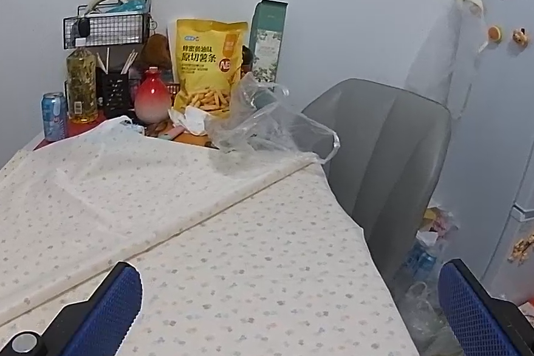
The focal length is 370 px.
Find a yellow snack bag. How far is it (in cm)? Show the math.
Position in the image: (205, 46)
Edges: (203, 110), (212, 21)
Size in pixels = sqrt((212 - 203)**2 + (110 - 21)**2) = 89 px
Actual size ~ 24.6 cm
Distance = focal length * actual size / size in pixels = 370 * 24.6 / 89 = 102.3 cm
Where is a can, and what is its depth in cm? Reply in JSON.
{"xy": [53, 104], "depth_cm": 74.5}
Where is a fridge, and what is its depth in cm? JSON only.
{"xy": [529, 131], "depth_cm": 102.1}
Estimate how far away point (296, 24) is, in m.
1.209
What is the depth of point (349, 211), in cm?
106.4
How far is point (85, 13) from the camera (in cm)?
94.0
